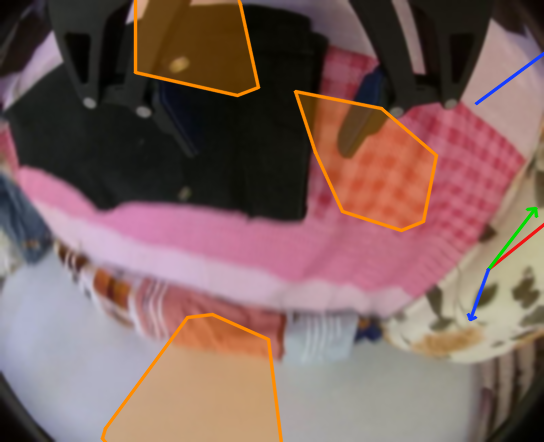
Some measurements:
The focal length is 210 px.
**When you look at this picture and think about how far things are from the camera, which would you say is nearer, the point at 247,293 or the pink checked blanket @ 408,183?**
pink checked blanket @ 408,183

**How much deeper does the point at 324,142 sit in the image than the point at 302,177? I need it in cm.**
2.4

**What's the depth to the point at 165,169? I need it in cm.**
17.6

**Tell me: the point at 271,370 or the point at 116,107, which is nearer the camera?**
point at 116,107

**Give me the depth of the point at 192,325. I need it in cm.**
39.5

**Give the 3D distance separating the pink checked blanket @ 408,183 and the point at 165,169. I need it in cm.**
23.5

